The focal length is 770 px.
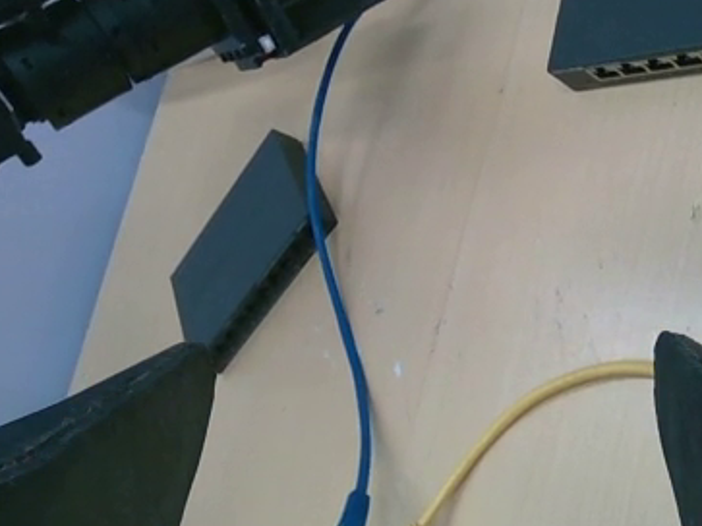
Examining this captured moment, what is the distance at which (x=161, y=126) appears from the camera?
810mm

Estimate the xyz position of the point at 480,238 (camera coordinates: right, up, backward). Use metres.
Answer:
(0.070, 0.013, -0.408)

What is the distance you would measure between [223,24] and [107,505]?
35.5 cm

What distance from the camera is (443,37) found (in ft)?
1.574

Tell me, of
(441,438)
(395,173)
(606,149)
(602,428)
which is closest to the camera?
(602,428)

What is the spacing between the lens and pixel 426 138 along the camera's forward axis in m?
0.466

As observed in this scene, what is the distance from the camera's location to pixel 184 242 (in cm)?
69.4

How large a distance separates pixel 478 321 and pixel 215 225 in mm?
273

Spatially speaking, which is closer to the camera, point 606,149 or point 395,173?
point 606,149

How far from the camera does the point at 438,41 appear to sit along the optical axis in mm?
482

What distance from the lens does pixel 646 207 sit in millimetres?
330

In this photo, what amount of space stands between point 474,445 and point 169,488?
26.2 centimetres

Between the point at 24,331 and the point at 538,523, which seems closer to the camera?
the point at 538,523

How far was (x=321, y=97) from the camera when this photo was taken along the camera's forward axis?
0.546 meters

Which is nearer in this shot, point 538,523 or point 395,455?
point 538,523

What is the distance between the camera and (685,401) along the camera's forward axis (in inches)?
4.81

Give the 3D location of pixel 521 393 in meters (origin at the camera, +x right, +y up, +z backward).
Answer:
(0.082, -0.063, -0.361)

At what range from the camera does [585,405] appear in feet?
1.085

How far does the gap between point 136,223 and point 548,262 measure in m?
0.527

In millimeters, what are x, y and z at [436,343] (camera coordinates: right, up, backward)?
(47, -44, -415)

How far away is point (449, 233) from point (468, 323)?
5.7 cm

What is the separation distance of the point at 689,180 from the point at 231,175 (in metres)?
0.422

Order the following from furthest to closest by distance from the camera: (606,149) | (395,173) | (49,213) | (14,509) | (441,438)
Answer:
1. (49,213)
2. (395,173)
3. (441,438)
4. (606,149)
5. (14,509)
